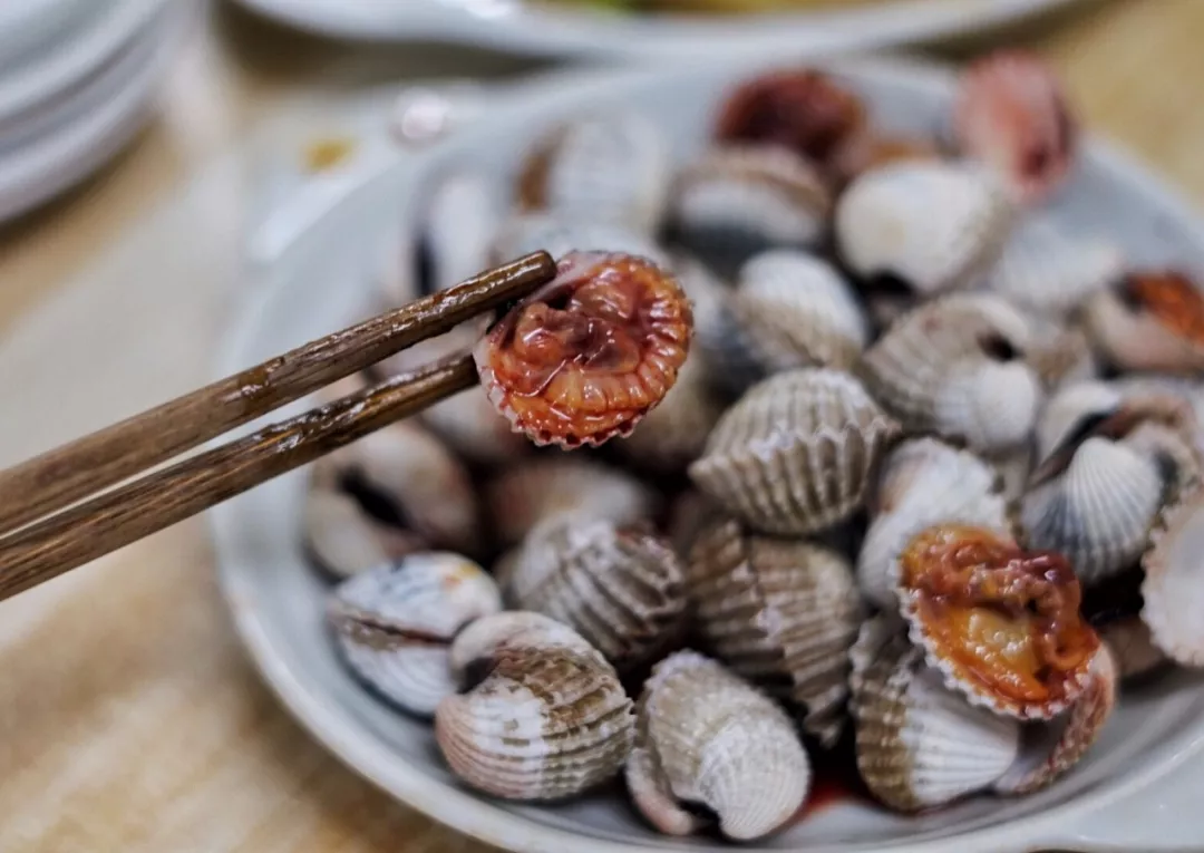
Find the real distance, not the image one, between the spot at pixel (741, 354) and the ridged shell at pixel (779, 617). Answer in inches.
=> 1.8 in
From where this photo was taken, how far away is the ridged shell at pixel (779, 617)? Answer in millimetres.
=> 245 mm
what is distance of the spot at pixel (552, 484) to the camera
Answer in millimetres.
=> 268 mm
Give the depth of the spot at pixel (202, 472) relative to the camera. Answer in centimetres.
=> 23.7 cm
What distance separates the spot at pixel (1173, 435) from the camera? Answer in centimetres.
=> 25.1 cm
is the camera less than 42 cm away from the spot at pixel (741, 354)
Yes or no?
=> Yes
